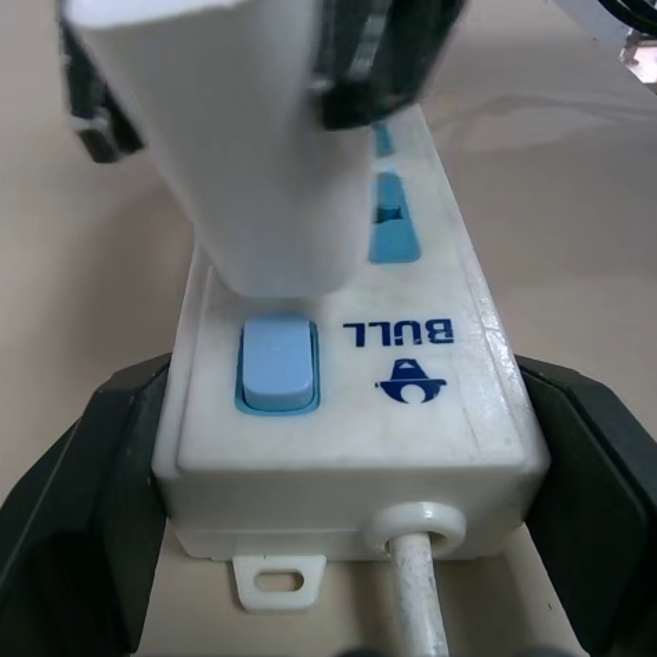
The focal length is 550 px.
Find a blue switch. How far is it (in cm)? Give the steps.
Position in the image: (278, 363)
Endpoints: (238, 364), (314, 364)
Apparent span = 314 - 238 = 76 px
Real span ≈ 1.2 cm
Distance = focal length * real span / apparent span = 550 * 1.2 / 76 = 8.7 cm
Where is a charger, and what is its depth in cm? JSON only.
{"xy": [242, 154], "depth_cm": 5.7}
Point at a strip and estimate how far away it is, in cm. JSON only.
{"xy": [421, 401], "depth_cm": 8.3}
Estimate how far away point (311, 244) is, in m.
0.073
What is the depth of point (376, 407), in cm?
8.3
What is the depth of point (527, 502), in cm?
8.1
